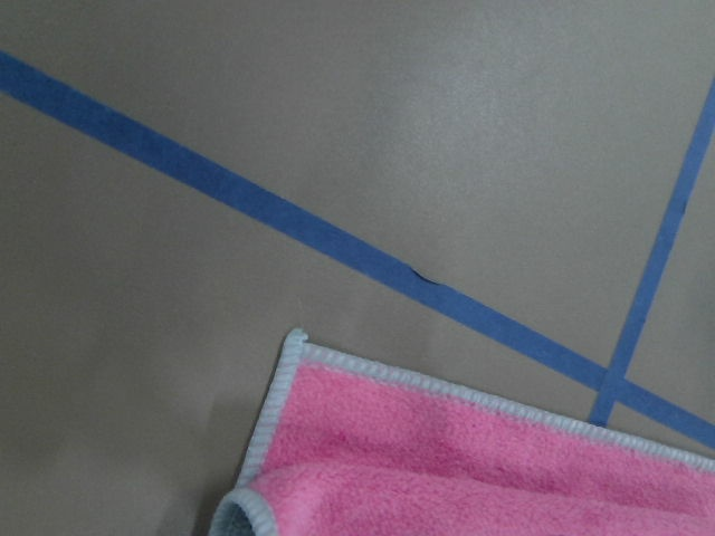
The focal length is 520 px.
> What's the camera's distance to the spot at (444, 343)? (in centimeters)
19.0 cm
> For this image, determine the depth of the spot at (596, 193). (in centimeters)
20.8 cm
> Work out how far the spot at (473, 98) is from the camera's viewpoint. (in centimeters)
18.9 cm
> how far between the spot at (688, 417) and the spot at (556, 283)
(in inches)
3.7 in
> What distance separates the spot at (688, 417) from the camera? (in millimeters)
229 mm
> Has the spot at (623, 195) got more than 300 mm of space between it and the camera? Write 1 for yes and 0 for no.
0
